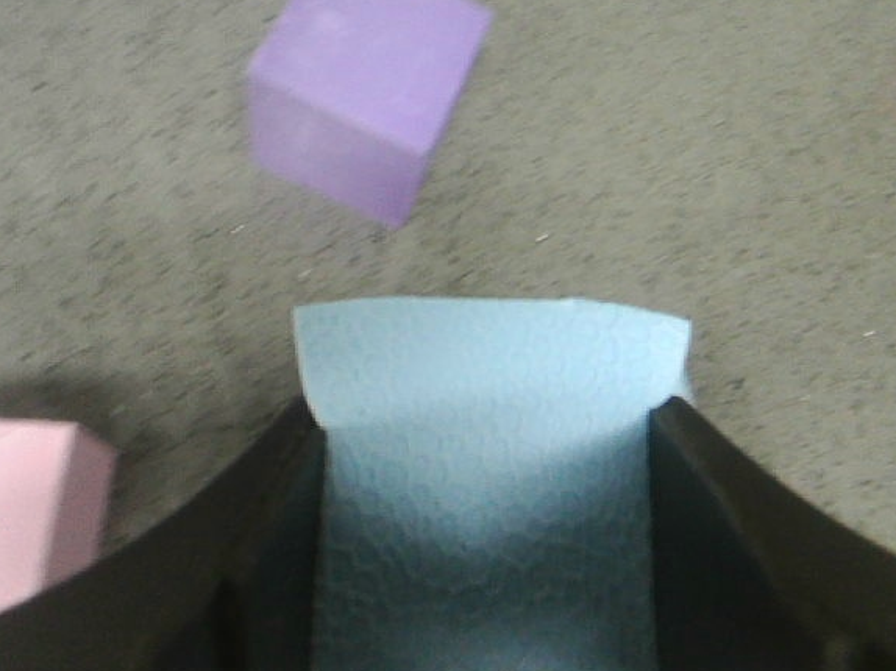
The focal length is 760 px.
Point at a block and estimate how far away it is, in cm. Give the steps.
Location: (362, 64)
Endpoints: (267, 37), (446, 117)
Apparent size = sqrt((446 - 267)**2 + (117 - 37)**2) = 196 px
Physical size ~ 5.9 cm
Distance = focal length * physical size / apparent size = 760 * 5.9 / 196 = 22.9 cm
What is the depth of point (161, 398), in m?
0.248
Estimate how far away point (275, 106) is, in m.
0.240
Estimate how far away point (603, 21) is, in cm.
34.7
